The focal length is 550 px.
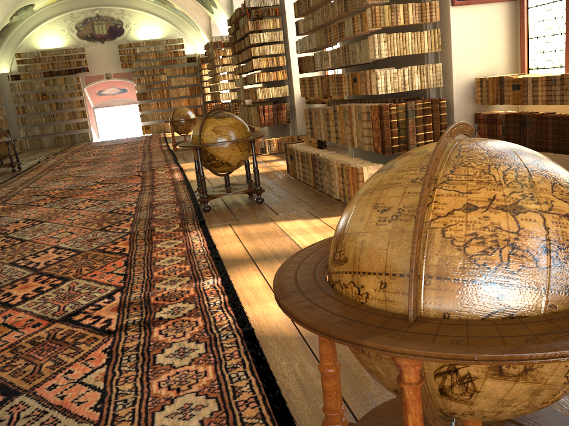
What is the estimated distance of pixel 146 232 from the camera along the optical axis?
6.99 m

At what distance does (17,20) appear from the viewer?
27666 millimetres

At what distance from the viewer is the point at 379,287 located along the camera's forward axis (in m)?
1.55

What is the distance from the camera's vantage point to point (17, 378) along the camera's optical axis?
345 cm

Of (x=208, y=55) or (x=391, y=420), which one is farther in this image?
(x=208, y=55)

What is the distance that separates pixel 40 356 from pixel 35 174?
13.2m

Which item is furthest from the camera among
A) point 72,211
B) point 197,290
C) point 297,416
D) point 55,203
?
point 55,203

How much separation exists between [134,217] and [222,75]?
14.4 meters

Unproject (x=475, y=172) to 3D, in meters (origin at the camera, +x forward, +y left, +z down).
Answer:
(1.54, -0.53, -0.11)

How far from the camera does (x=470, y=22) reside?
667 centimetres

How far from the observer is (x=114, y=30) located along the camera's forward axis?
29450 millimetres

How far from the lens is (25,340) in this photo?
13.3ft

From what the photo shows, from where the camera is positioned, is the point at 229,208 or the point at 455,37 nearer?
the point at 455,37

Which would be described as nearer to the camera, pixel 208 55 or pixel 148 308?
pixel 148 308

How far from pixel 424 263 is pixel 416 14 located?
5.73 m

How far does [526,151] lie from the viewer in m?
1.65

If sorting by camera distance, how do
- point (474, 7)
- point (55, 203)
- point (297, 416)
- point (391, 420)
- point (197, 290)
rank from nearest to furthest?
1. point (391, 420)
2. point (297, 416)
3. point (197, 290)
4. point (474, 7)
5. point (55, 203)

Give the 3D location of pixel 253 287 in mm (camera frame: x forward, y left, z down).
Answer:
(4701, 263, 629)

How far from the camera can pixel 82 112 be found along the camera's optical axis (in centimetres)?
2905

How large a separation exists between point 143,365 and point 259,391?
860mm

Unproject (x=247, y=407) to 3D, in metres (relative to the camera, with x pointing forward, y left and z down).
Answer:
(2.85, 0.19, 1.01)

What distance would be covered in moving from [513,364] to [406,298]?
0.33 metres

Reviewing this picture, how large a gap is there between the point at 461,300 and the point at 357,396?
65.0 inches
